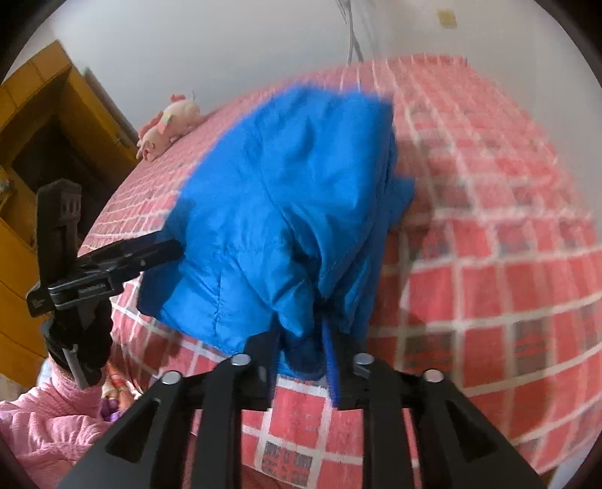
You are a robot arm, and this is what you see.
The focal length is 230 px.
### Is pixel x=432, y=114 nearer than 0.62 m to the camera or not? Format: JSON
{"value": true}

### Pixel x=331, y=410 vs pixel x=306, y=120: is the first one nearer the camera? Format: JSON
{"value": true}

### Depth of pixel x=456, y=258 from the viewer, in m? Format: JSON
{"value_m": 0.160}

### Work out which of pixel x=368, y=273 and pixel x=429, y=142 is closer to the camera. Format: JSON
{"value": "pixel x=368, y=273"}

### Find the distance between pixel x=415, y=279 and the camera. Use m. Format: JSON
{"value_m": 0.168}

### What's the straight distance from pixel x=415, y=279 over to pixel x=331, y=410, in m? Format: JSON
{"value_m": 0.120}

